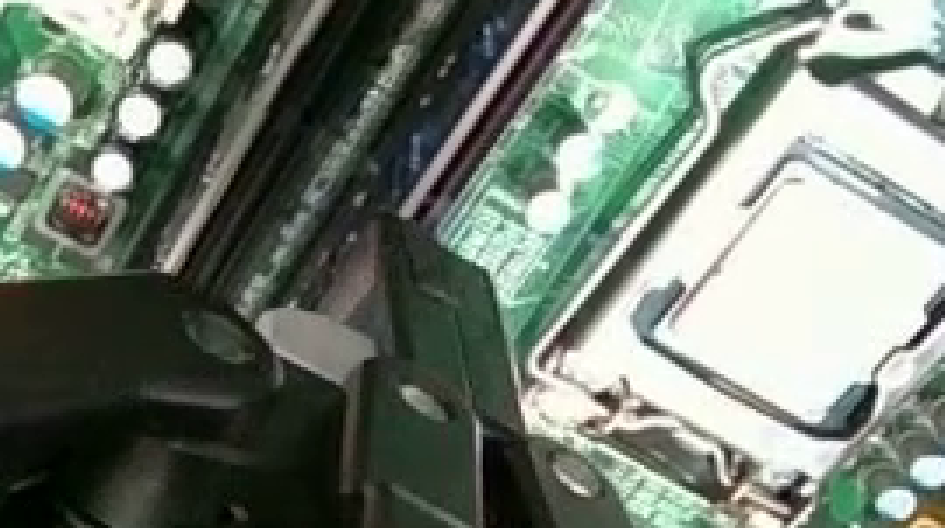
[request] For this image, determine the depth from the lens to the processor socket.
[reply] approximately 193 mm
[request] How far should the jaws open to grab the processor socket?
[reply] approximately 66 mm
